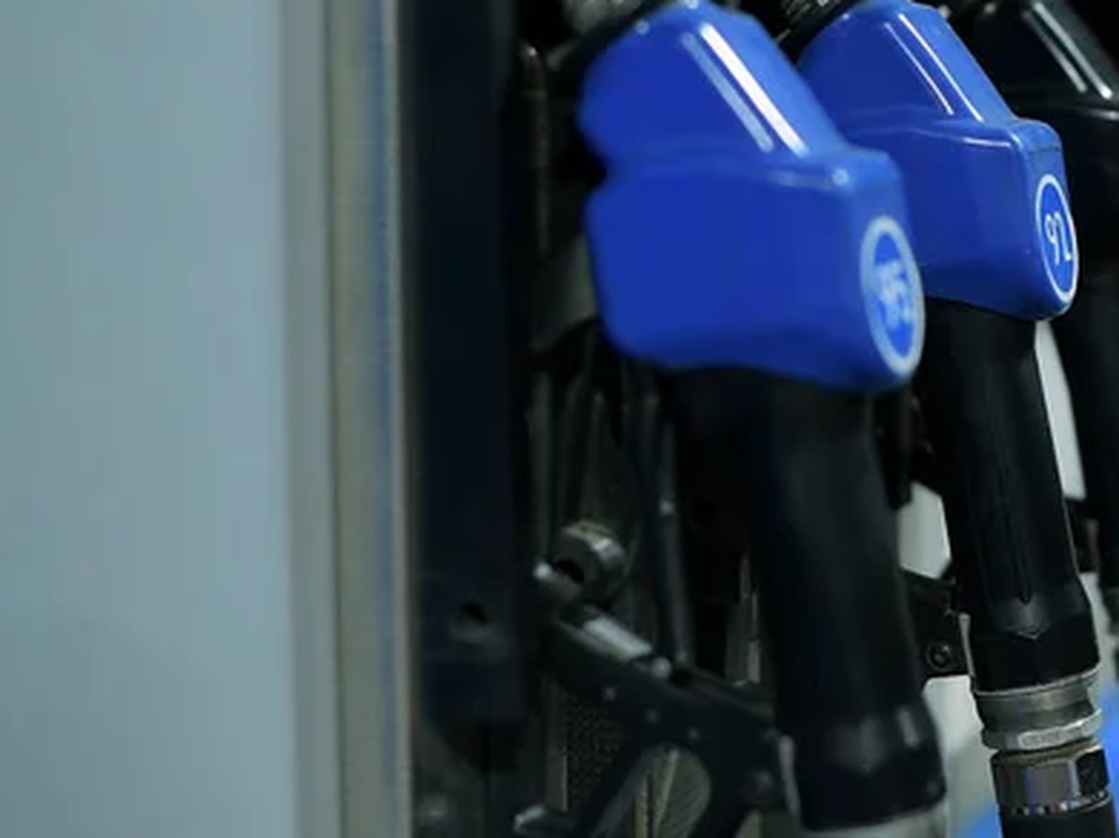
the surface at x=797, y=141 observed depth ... 122 cm
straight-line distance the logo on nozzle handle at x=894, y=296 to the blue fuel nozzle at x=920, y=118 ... 14 cm
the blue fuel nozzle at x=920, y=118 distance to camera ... 135 cm
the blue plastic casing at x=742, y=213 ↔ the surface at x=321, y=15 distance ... 20 cm
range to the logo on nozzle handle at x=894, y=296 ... 122 cm
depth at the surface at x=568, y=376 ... 133 cm
